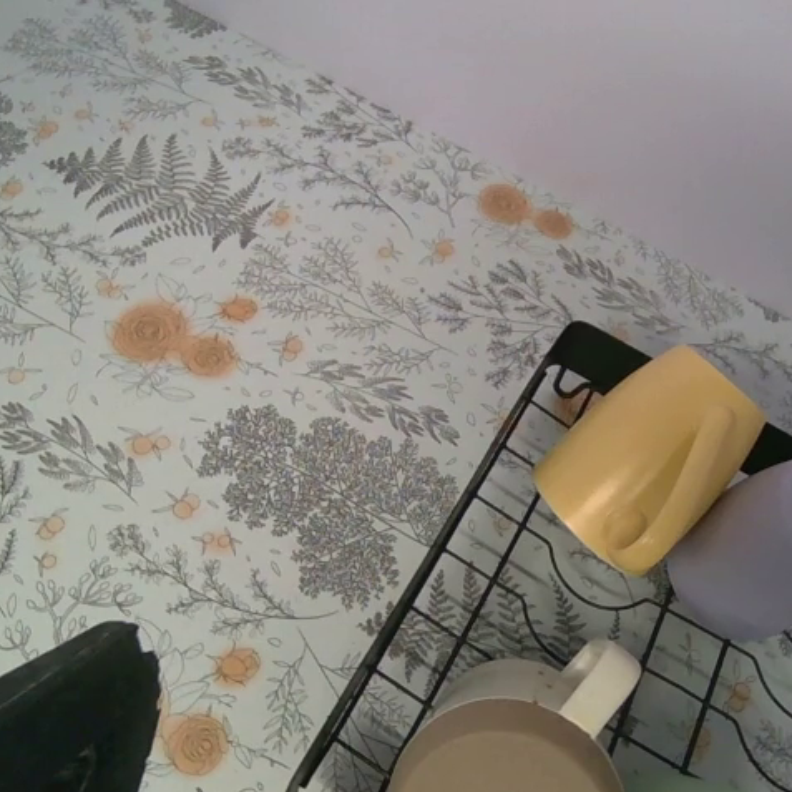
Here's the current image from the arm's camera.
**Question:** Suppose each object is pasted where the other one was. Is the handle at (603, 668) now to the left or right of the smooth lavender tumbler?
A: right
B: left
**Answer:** A: right

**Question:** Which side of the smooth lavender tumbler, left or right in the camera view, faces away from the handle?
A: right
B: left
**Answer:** A: right

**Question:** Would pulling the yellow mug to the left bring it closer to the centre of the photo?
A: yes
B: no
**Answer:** A: yes

